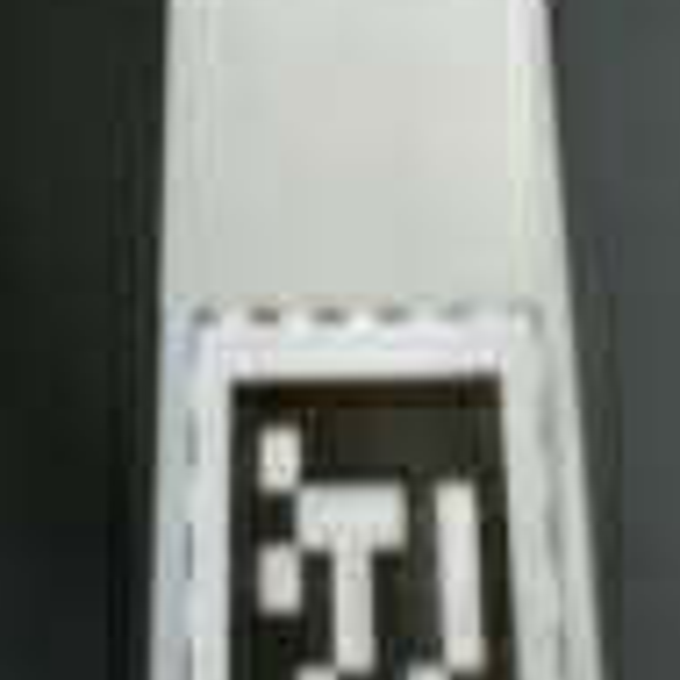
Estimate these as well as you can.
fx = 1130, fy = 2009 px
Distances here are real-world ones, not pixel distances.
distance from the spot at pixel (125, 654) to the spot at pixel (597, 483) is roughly 7.2 centimetres
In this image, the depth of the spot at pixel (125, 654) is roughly 16.3 centimetres.
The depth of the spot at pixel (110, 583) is 16.4 centimetres.
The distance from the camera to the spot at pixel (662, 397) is 17.7 centimetres.
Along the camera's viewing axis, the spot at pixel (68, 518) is 16.5 centimetres out.
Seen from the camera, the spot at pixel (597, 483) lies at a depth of 17.4 centimetres.
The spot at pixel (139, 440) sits 16.7 centimetres from the camera.
